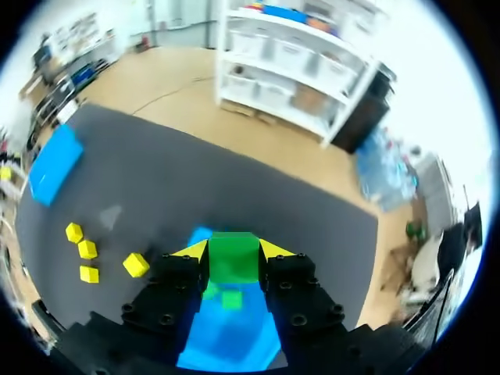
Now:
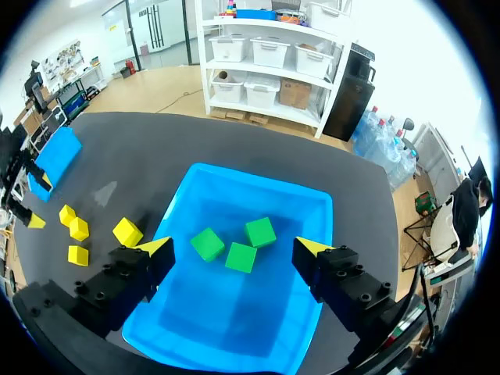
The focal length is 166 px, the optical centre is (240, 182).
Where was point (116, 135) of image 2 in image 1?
[120, 143]
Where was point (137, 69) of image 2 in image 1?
[151, 46]
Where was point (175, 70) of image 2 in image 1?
[190, 52]
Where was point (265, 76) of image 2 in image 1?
[281, 77]
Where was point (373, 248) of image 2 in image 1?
[341, 295]
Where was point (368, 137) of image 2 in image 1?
[373, 156]
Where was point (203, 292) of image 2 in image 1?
[198, 315]
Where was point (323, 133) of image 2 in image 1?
[330, 142]
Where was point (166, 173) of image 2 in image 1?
[170, 206]
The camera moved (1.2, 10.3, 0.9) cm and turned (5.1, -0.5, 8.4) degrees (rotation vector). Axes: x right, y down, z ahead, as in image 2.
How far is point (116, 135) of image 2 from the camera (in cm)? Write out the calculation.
In image 1: (120, 143)
Lens distortion: too large to triangulate
Depth by eye ≈ 34.0 cm
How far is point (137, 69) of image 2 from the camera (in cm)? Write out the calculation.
In image 1: (151, 46)
Lens distortion: too large to triangulate
Depth by eye ≈ 263.4 cm
